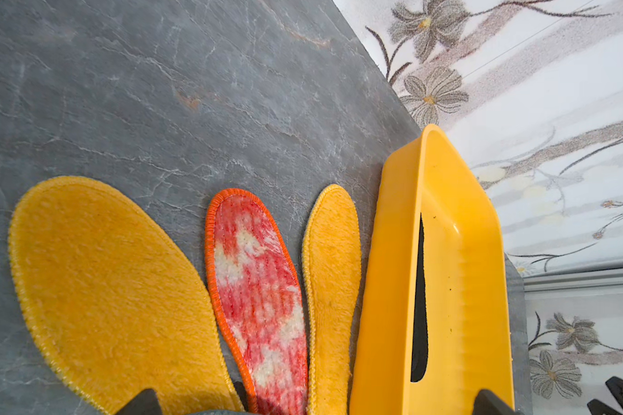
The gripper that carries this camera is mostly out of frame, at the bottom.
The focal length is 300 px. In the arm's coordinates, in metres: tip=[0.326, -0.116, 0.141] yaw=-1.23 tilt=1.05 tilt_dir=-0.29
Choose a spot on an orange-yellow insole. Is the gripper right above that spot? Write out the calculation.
Orange-yellow insole: at (113, 297)
Spot straight below the gripper: (173, 375)
Offset right in the picture ≈ -0.035 m
Offset up in the picture ≈ 0.039 m
Picture right, in the arm's axes = (cos(yaw), sin(yaw)) = (cos(-1.23), sin(-1.23)) = (0.334, -0.942)
Picture up, in the arm's axes = (-sin(yaw), cos(yaw)) = (0.942, 0.334)
Move = offset right * picture right + offset up * picture up = -0.035 * (0.334, -0.942) + 0.039 * (0.942, 0.334) = (0.025, 0.046) m
New position = tip + move = (0.326, -0.116) + (0.025, 0.046) = (0.351, -0.070) m
Distance to move = sqrt(0.025^2 + 0.046^2) = 0.052 m
Lined up (within 0.02 m)? 0.052 >= 0.02, so no
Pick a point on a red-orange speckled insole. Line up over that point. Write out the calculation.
Red-orange speckled insole: at (249, 267)
Spot straight below the gripper: (173, 375)
Offset right in the picture ≈ 0.046 m
Offset up in the picture ≈ 0.065 m
Picture right, in the arm's axes = (cos(yaw), sin(yaw)) = (cos(-1.23), sin(-1.23)) = (0.334, -0.942)
Picture up, in the arm's axes = (-sin(yaw), cos(yaw)) = (0.942, 0.334)
Move = offset right * picture right + offset up * picture up = 0.046 * (0.334, -0.942) + 0.065 * (0.942, 0.334) = (0.077, -0.022) m
New position = tip + move = (0.326, -0.116) + (0.077, -0.022) = (0.403, -0.138) m
Distance to move = sqrt(0.077^2 + (-0.022)^2) = 0.080 m
Lined up before the move (within 0.02 m)? 0.080 >= 0.02, so no
